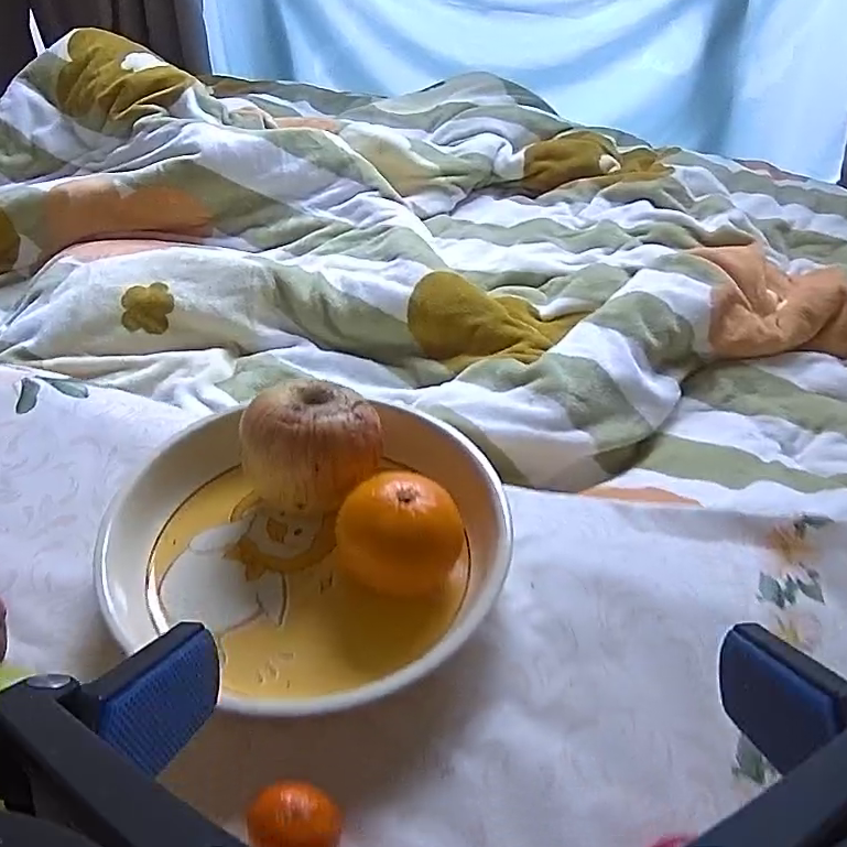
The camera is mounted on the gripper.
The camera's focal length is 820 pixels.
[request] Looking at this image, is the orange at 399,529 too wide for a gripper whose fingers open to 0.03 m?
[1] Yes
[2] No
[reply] 1
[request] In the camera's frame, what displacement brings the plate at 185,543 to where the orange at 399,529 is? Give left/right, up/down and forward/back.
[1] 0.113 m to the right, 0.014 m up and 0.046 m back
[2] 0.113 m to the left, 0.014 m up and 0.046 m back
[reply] 1
